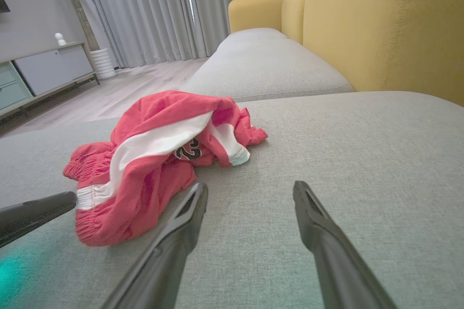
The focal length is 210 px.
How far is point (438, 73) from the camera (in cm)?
49.5
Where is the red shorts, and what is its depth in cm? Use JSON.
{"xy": [144, 189], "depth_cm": 17.9}
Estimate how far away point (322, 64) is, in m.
0.741
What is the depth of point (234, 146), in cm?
22.9
